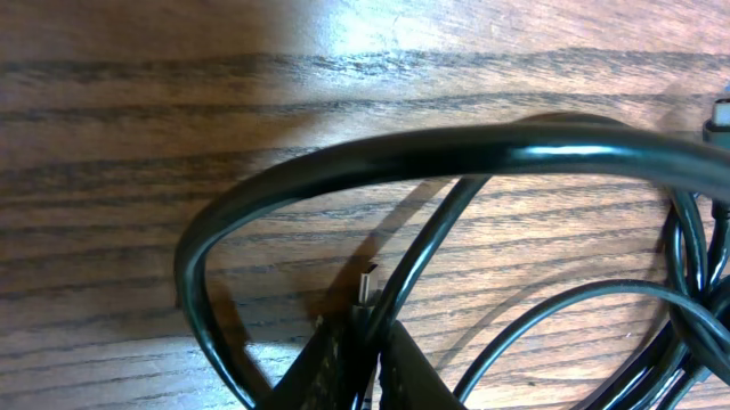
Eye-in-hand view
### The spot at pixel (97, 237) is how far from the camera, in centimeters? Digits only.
7

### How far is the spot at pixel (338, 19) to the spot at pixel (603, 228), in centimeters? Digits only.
10

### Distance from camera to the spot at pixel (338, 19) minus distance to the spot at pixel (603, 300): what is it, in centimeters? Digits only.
-5

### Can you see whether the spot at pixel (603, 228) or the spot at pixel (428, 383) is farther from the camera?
spot at pixel (603, 228)

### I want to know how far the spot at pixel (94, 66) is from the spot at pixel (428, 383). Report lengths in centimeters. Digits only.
8

